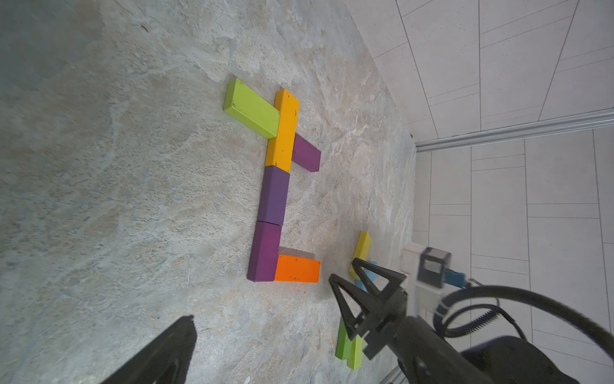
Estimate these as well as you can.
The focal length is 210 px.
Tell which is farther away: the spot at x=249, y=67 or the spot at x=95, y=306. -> The spot at x=249, y=67.
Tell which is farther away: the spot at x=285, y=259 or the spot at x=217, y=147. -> The spot at x=285, y=259.
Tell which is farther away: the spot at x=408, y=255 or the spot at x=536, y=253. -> The spot at x=536, y=253.
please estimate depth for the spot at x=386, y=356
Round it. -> 55 centimetres.
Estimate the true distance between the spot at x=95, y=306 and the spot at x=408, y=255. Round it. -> 31 centimetres.
